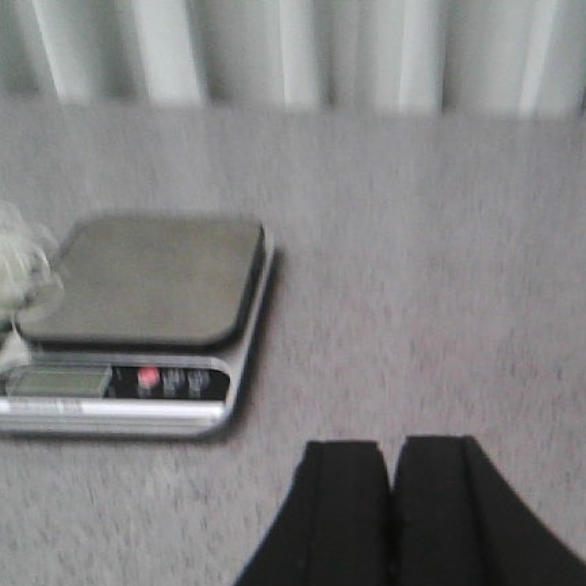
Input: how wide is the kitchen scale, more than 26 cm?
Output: no
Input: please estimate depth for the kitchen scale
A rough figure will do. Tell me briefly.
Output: It's 41 cm away.
